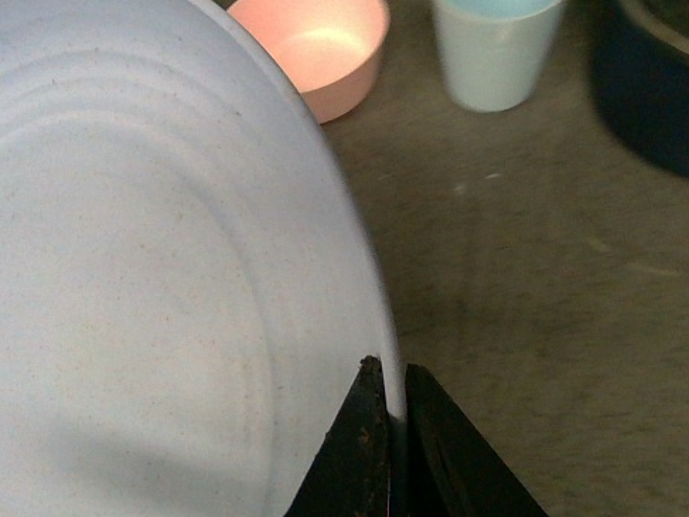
### Can you tell me whether the surface at [147, 489] or the surface at [303, 51] is closer to the camera?
the surface at [147, 489]

### Which is nearer to the camera, would you say: the surface at [650, 162] or the surface at [143, 291]?
the surface at [143, 291]

### Which is farther from the spot the photo was taken from, the surface at [224, 139] or the surface at [539, 346]?
the surface at [539, 346]

